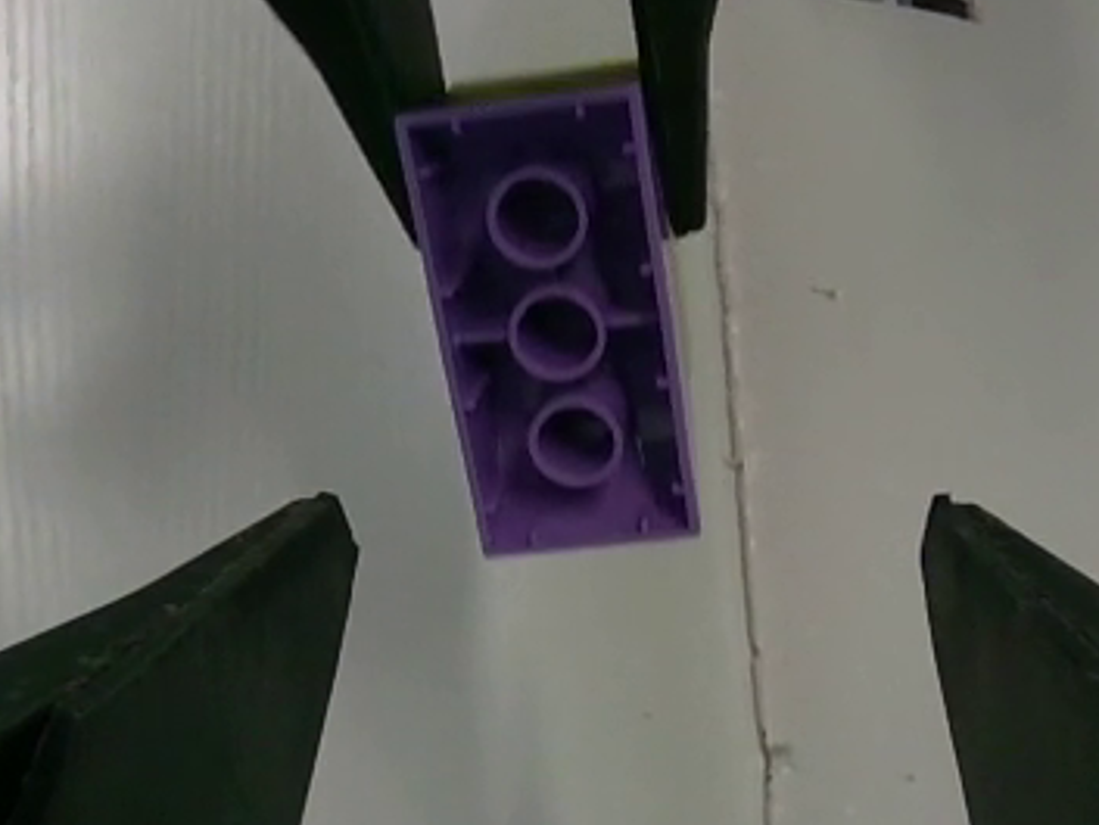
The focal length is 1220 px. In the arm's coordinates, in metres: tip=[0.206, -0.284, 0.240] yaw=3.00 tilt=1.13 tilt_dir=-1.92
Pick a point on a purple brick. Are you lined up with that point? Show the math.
Purple brick: pixel (533, 191)
Where the gripper would land, going straight down: (555, 551)
Offset right in the picture ≈ -0.010 m
Offset up in the picture ≈ 0.047 m
Picture right, in the arm's axes = (cos(yaw), sin(yaw)) = (cos(3.00), sin(3.00)) = (-0.990, 0.141)
Picture up, in the arm's axes = (-sin(yaw), cos(yaw)) = (-0.141, -0.990)
Move = offset right * picture right + offset up * picture up = -0.010 * (-0.990, 0.141) + 0.047 * (-0.141, -0.990) = (0.003, -0.048) m
Goal = tip + move = (0.206, -0.284) + (0.003, -0.048) = (0.209, -0.332) m
Length of the move = sqrt(0.003^2 + (-0.048)^2) = 0.048 m
Lined up (within 0.02 m)? 0.048 >= 0.02, so no
